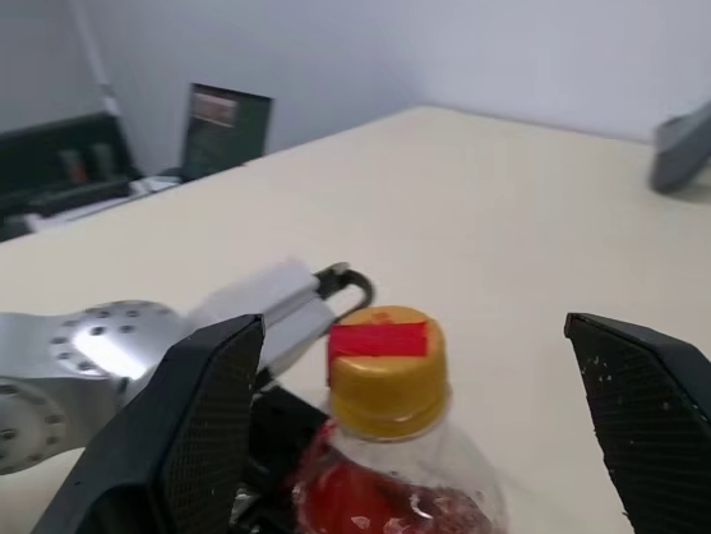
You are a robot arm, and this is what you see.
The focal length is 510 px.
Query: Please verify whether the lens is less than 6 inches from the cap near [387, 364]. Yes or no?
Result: yes
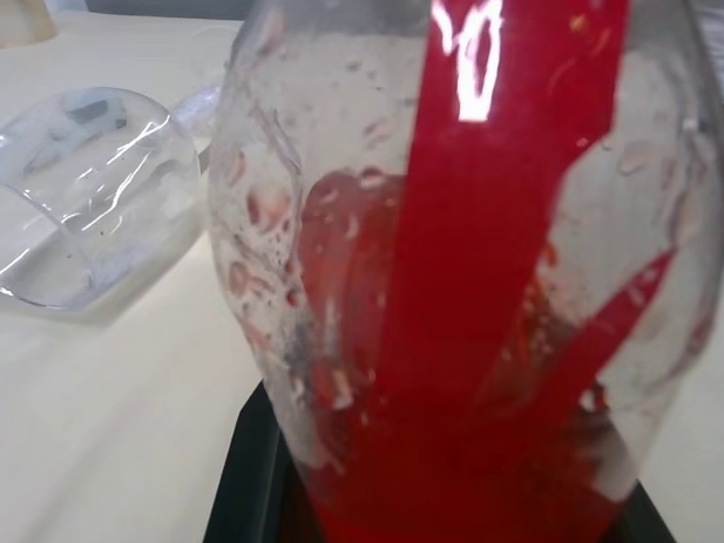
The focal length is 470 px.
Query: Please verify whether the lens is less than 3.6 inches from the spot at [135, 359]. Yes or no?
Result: no
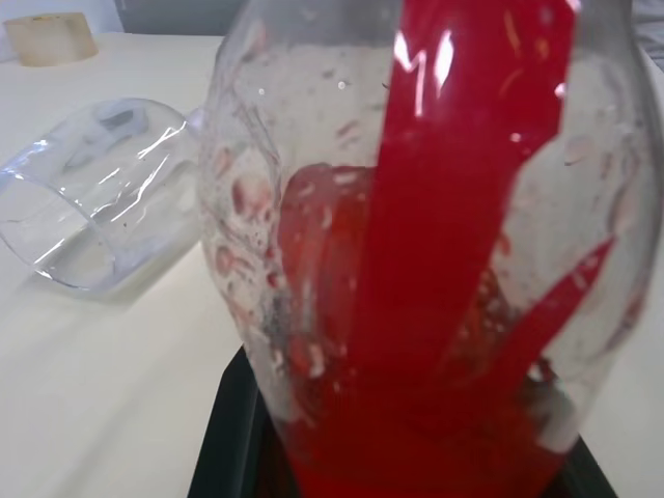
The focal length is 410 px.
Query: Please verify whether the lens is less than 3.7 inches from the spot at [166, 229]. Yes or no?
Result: no
